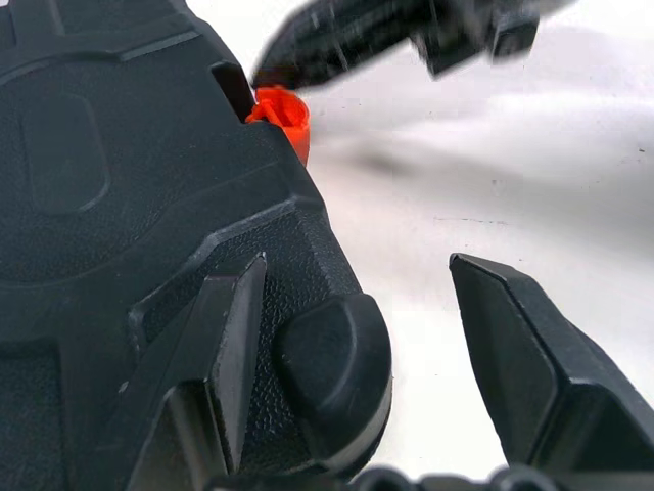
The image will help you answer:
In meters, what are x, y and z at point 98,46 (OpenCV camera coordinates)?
(-0.090, -0.078, 0.156)

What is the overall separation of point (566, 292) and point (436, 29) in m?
0.112

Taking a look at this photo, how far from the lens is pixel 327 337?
9.2cm

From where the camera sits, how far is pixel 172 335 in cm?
7.6

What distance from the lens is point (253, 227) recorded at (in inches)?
4.41

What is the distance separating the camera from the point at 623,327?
150 millimetres

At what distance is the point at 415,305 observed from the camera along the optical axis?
157 millimetres

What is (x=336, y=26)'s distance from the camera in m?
0.150

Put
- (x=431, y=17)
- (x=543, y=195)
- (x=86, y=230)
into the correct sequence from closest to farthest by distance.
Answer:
1. (x=86, y=230)
2. (x=431, y=17)
3. (x=543, y=195)

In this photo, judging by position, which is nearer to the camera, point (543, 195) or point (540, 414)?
point (540, 414)

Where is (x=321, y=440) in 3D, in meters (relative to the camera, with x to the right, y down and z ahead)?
(-0.001, 0.041, 0.084)

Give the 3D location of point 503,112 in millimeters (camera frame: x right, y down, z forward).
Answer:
(93, -72, 215)

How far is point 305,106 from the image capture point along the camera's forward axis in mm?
159

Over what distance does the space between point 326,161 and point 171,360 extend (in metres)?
0.147

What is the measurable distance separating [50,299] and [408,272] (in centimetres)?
12.1

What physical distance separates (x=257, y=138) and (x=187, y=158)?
23 millimetres

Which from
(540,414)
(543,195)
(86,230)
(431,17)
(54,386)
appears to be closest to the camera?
(540,414)

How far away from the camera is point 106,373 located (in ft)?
0.291

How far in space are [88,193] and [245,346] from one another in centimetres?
7.2

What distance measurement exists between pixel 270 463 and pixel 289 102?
0.129 metres

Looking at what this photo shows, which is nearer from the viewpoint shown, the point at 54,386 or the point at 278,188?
the point at 54,386

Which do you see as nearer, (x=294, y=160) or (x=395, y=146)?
(x=294, y=160)

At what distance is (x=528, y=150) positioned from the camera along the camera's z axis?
0.658ft
